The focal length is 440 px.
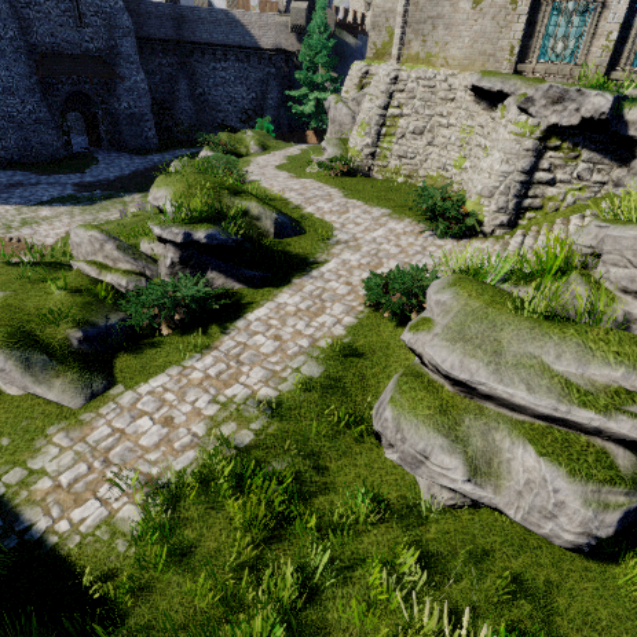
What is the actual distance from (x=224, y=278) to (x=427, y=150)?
40.4ft

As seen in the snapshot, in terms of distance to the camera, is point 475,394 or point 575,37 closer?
point 475,394

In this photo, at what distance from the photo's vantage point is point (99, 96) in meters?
34.6

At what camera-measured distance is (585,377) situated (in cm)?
505

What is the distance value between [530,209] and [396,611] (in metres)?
12.0

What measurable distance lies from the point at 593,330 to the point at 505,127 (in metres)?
9.86

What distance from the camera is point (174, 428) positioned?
7.02 m

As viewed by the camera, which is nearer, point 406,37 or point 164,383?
point 164,383

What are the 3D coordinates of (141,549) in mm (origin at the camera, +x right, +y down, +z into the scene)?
(-2170, 2846, 5441)

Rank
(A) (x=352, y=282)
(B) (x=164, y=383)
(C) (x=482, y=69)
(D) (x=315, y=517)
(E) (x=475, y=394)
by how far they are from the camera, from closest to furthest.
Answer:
(E) (x=475, y=394) < (D) (x=315, y=517) < (B) (x=164, y=383) < (A) (x=352, y=282) < (C) (x=482, y=69)

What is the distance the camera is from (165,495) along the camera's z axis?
6.04 metres

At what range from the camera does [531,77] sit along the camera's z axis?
51.0 ft

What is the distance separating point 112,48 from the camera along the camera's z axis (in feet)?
112

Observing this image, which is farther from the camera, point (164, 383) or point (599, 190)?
point (599, 190)

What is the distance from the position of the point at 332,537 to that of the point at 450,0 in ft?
63.6

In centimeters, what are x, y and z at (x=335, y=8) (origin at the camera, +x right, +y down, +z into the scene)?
(191, -3392, 4869)

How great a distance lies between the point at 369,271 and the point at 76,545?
27.6 ft

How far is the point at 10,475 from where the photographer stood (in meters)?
6.27

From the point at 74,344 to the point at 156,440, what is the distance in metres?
2.63

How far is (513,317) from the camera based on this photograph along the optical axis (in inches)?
222

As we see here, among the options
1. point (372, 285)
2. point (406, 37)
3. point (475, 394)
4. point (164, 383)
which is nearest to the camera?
point (475, 394)

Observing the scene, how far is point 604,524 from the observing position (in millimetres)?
4836

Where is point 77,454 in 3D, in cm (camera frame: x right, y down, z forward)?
(-354, 202, 658)
